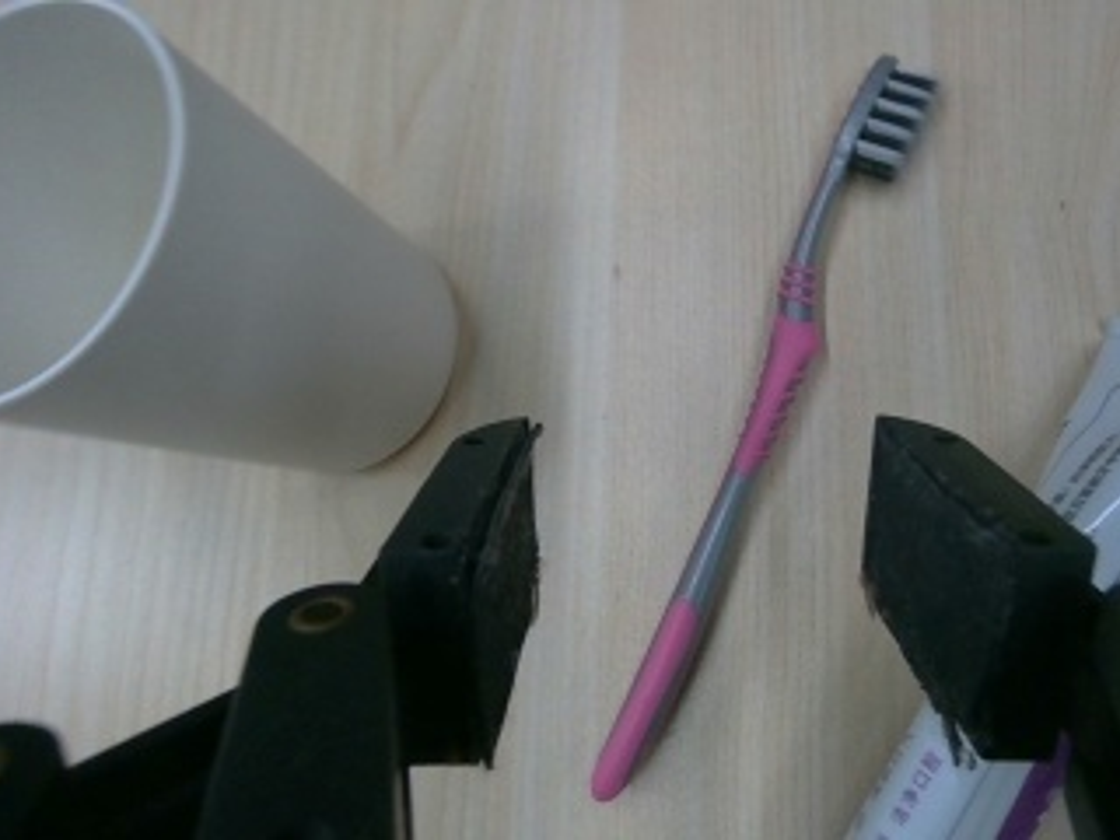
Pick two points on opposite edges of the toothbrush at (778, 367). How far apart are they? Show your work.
Real size ≈ 17.7 cm
Edges: (596, 794), (903, 76)
Size in pixels = √((903 − 596)² + (794 − 76)²) = 781 px
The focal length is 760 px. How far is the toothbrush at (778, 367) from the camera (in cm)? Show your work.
Depth = focal length × real size / size in pixels = 760 × 17.7 / 781 = 17.2 cm
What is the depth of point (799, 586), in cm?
17.1
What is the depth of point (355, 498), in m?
0.21
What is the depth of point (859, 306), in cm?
17.9
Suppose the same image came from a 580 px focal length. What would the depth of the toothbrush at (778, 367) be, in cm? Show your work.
Depth = focal length × real size / size in pixels = 580 × 17.7 / 781 = 13.1 cm
